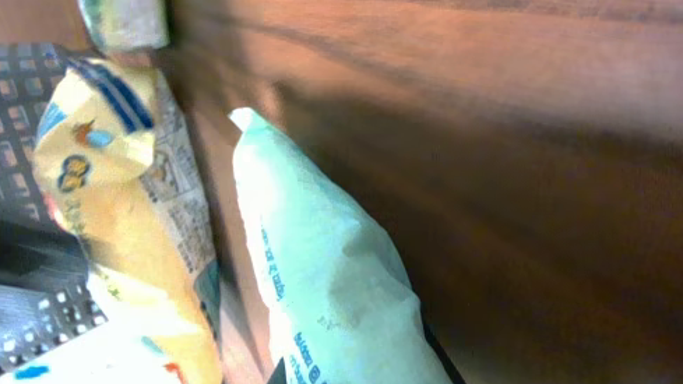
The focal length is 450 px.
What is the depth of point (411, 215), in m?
0.097
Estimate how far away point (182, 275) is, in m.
0.243
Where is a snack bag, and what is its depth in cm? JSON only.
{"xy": [116, 172], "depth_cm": 21.4}
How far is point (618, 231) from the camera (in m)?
0.059
